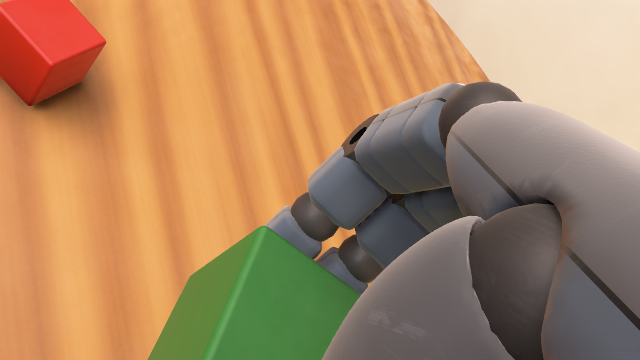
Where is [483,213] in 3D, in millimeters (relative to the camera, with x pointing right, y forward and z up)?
(25, 88, -5)

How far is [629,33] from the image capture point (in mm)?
904

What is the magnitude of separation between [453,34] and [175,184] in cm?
53.3

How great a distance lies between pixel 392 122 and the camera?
13.6 centimetres

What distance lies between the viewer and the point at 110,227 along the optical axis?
32.5cm

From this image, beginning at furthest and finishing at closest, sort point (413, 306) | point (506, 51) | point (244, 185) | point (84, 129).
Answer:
point (506, 51)
point (244, 185)
point (84, 129)
point (413, 306)

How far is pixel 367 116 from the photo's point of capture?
0.55m

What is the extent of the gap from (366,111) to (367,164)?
41.2cm

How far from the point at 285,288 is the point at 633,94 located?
0.92 meters

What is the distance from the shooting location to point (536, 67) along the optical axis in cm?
101.4

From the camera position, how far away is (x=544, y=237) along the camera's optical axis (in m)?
0.07

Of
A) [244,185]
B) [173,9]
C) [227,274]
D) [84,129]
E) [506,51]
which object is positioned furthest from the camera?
[506,51]

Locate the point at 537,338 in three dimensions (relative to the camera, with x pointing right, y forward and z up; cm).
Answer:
(2.5, 6.7, -1.9)

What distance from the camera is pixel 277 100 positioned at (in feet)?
1.55

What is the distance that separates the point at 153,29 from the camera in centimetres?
41.8

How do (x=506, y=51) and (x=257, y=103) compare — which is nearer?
(x=257, y=103)

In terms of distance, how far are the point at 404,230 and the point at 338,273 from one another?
0.073ft

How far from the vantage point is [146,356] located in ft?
1.00

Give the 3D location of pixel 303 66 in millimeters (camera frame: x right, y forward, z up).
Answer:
(-15, 518, 103)

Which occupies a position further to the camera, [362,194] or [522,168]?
[362,194]

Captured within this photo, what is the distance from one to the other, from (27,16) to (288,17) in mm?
275

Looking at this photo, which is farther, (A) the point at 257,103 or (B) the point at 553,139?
(A) the point at 257,103
